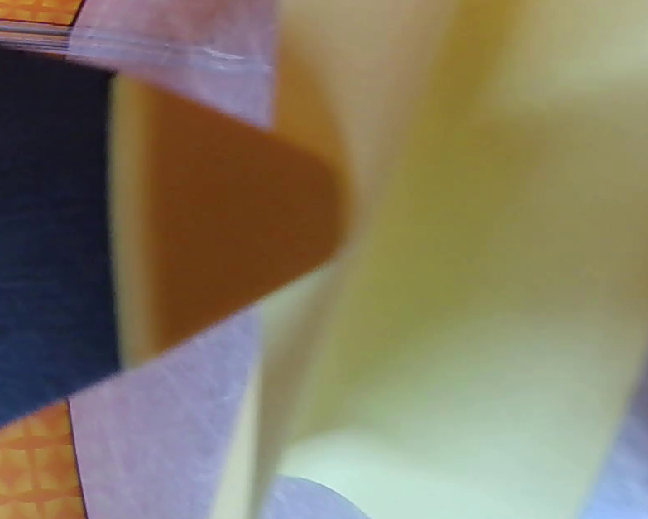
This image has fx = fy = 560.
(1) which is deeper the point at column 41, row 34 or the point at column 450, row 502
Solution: the point at column 41, row 34
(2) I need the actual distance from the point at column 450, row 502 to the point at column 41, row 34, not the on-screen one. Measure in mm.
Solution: 789 millimeters
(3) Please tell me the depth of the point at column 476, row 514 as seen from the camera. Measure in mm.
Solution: 137 millimeters
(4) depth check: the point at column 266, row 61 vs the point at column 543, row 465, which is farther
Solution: the point at column 266, row 61
